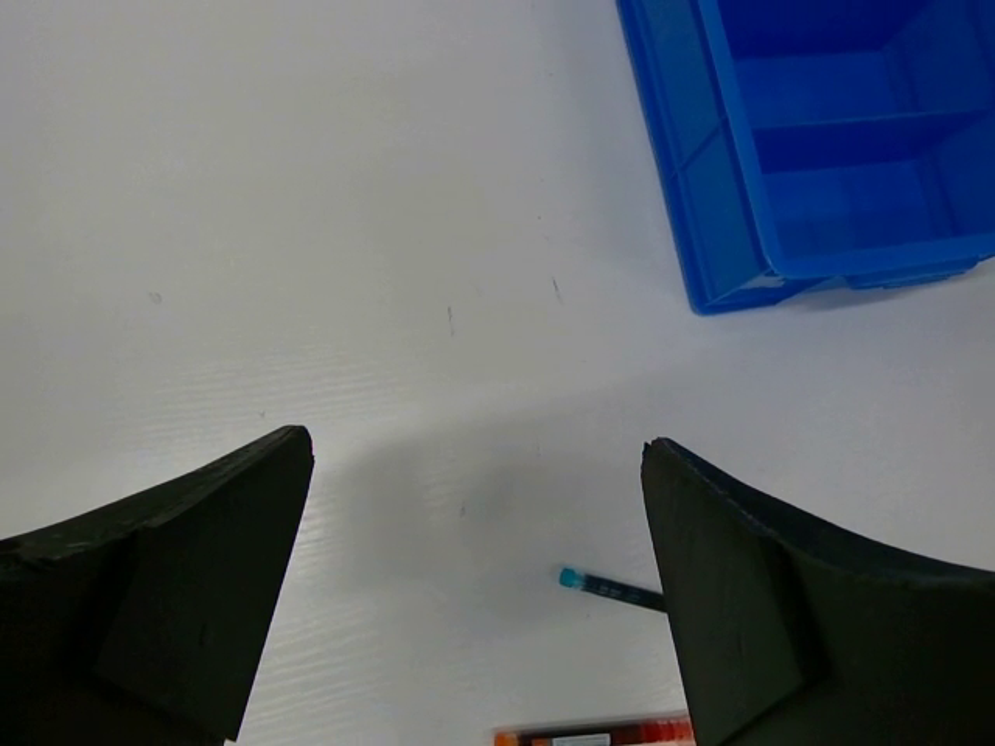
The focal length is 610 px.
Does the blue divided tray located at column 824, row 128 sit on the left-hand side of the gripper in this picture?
No
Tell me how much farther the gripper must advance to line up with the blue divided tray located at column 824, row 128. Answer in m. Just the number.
0.247
